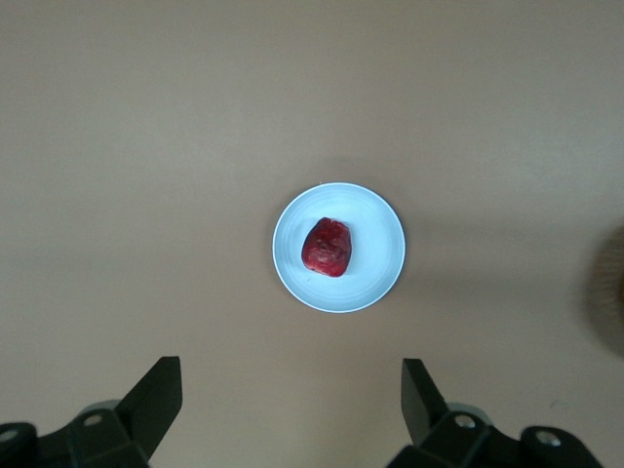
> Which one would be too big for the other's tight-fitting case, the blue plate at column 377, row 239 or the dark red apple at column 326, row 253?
the blue plate
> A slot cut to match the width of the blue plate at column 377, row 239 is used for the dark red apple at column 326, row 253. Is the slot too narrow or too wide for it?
too wide
